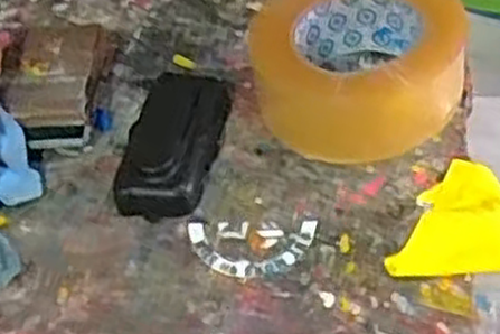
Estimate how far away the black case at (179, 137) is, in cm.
54.9
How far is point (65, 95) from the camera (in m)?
0.554
